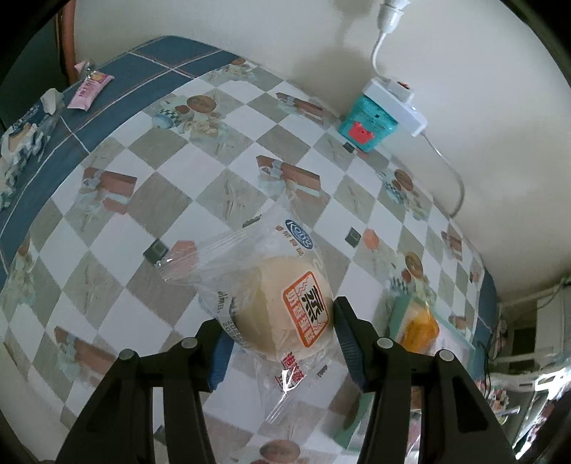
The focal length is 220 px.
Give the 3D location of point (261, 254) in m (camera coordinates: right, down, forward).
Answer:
(-0.011, 0.004, 0.102)

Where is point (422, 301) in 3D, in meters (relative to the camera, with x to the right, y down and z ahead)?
(0.199, 0.081, 0.264)

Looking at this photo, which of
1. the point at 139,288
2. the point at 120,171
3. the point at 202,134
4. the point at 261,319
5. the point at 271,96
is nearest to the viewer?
the point at 261,319

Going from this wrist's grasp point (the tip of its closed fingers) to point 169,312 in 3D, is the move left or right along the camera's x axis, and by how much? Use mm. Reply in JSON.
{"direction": "left", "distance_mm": 114}

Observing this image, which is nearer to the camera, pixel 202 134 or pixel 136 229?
pixel 136 229

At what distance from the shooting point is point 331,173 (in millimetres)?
311

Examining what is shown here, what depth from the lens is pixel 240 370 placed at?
7.67 inches

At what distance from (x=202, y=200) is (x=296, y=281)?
18.1 centimetres

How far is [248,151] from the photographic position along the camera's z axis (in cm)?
27.3

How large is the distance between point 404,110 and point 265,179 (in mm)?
246

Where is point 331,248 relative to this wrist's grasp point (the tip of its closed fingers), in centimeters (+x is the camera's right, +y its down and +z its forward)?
(5.9, -3.0, 14.2)

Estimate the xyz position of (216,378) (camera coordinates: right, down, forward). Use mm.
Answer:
(-25, 48, 66)

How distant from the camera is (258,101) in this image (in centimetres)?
31.2

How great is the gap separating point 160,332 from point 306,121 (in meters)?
0.371

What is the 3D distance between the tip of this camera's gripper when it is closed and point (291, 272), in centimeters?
3.9

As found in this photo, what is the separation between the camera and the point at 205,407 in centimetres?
16.9

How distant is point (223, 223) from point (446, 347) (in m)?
0.442

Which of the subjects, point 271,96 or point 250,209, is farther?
point 271,96

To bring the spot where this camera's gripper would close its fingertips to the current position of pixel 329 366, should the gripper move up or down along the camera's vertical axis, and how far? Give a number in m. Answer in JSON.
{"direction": "down", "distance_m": 0.107}

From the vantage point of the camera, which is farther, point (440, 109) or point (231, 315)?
point (440, 109)

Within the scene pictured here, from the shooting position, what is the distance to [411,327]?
26.7 cm

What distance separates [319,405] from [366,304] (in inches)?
5.63

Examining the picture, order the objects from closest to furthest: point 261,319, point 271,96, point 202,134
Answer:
point 261,319, point 202,134, point 271,96

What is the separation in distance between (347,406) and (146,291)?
273 millimetres

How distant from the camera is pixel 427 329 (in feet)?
0.798

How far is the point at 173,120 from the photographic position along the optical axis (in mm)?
249

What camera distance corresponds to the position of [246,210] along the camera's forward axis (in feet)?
0.813
